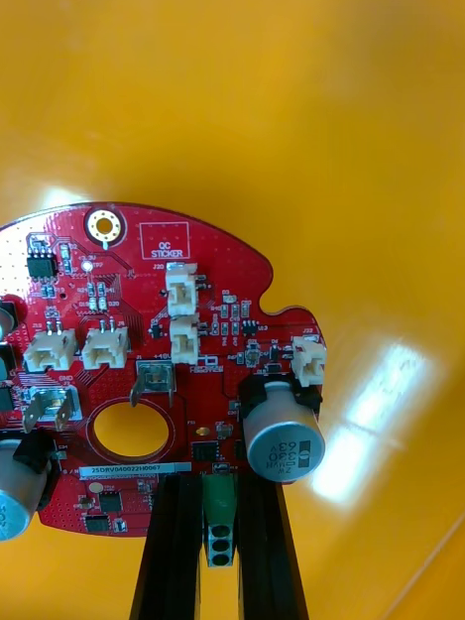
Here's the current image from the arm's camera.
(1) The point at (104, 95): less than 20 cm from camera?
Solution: Yep.
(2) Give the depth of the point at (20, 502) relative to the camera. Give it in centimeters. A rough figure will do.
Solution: Roughly 8 cm.
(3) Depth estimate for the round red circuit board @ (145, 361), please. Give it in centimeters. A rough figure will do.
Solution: Maybe 9 cm.
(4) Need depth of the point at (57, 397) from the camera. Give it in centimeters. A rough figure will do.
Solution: That's 9 cm.
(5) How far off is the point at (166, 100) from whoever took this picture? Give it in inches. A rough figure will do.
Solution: Looks like 4 in.
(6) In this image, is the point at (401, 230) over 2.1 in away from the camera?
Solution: Yep.
